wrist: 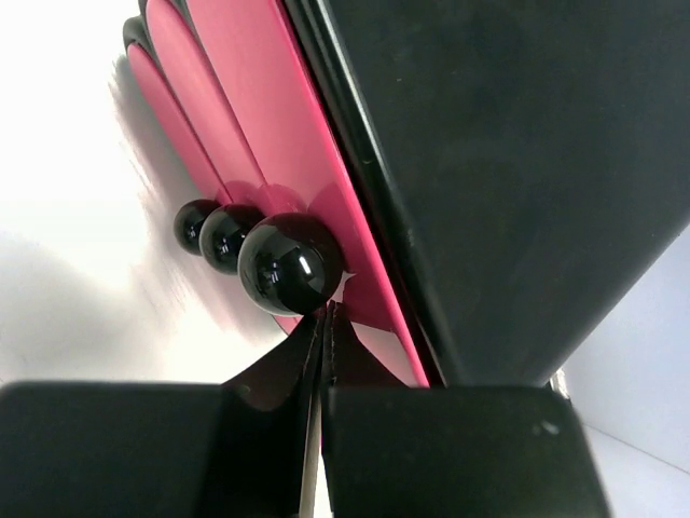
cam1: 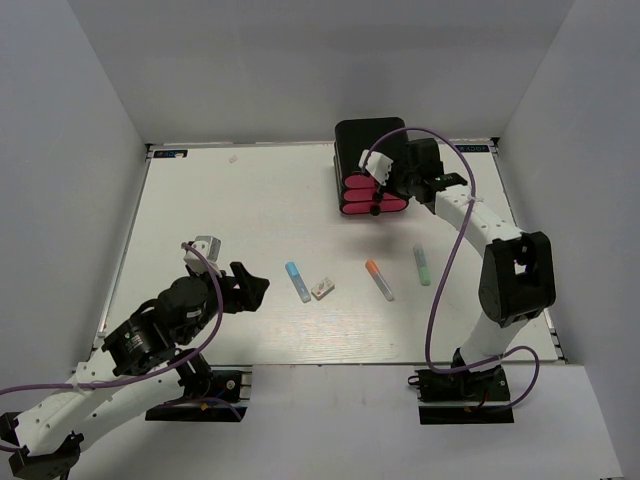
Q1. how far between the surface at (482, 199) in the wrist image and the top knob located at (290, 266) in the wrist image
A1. Just about 2.2 inches.

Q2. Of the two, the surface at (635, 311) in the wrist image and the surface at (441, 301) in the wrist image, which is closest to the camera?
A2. It looks like the surface at (441, 301) in the wrist image is nearer.

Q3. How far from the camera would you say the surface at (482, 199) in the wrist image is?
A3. Close to 4.6 inches.

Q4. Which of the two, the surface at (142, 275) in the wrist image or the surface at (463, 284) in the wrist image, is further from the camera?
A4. The surface at (142, 275) in the wrist image is the farther one.

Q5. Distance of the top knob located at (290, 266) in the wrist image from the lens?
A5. I'd say 4.4 inches.

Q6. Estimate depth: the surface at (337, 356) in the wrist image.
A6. I'd say 3.7 inches.

